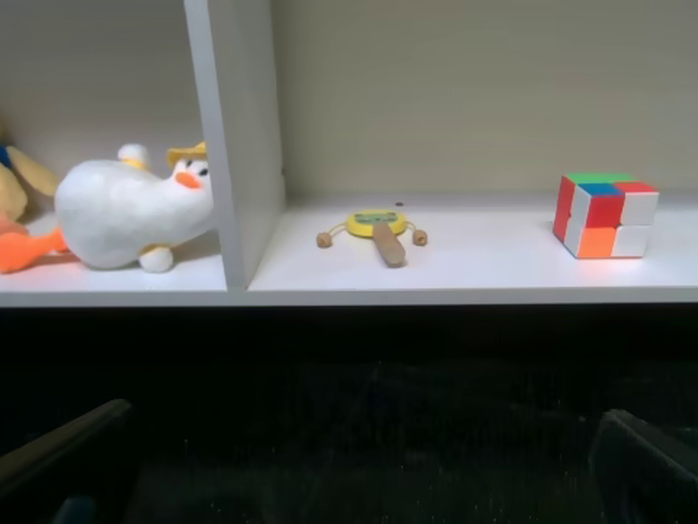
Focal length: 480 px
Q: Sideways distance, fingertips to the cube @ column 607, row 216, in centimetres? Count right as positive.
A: 16.3
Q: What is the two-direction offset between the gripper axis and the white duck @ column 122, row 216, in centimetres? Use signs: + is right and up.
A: [-17.1, -5.0]
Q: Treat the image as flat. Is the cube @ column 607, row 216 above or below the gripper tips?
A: above
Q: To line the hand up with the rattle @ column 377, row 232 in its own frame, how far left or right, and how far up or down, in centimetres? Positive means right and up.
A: [0.3, -8.4]
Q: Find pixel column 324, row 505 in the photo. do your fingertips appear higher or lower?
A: higher
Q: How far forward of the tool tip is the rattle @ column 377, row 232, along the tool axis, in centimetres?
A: 27.8
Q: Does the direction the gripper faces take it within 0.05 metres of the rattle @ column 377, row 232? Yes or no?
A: no
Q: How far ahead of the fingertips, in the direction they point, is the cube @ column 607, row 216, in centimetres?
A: 23.9
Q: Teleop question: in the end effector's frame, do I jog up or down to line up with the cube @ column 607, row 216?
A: down
